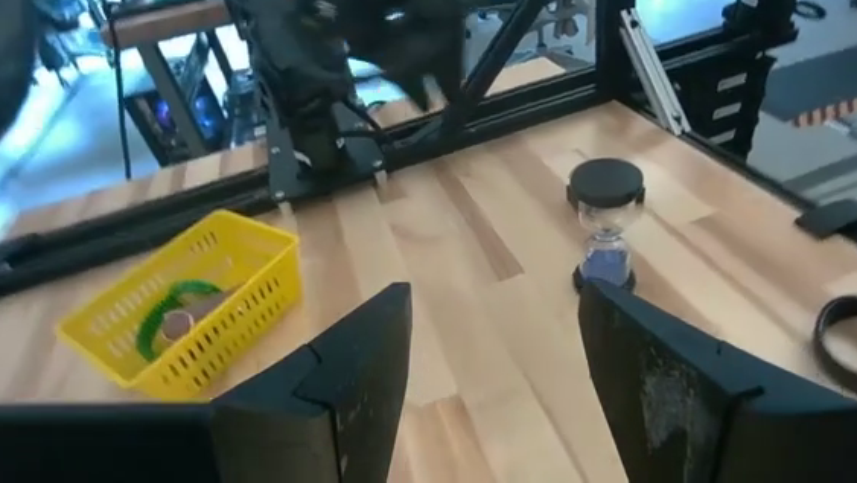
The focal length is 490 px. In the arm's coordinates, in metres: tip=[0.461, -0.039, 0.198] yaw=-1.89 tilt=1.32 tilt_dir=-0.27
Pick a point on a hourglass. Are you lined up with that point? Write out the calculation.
Hourglass: at (606, 224)
Where the gripper would land if it went straight down: below the image
Gap right in the image: about 0.065 m
Gap up in the image: about 0.190 m
Image right, in the arm's axes = (cos(yaw), sin(yaw)) = (cos(-1.89), sin(-1.89)) = (-0.314, -0.949)
Image up, in the arm's axes = (-sin(yaw), cos(yaw)) = (0.949, -0.314)
Move = gap right * image right + gap up * image up = 0.065 * (-0.314, -0.949) + 0.190 * (0.949, -0.314) = (0.160, -0.121) m
Target = tip + move = (0.461, -0.039) + (0.160, -0.121) = (0.621, -0.160) m
Length of the move = sqrt(0.160^2 + (-0.121)^2) = 0.201 m
Lined up (within 0.02 m)? 0.201 >= 0.02, so no
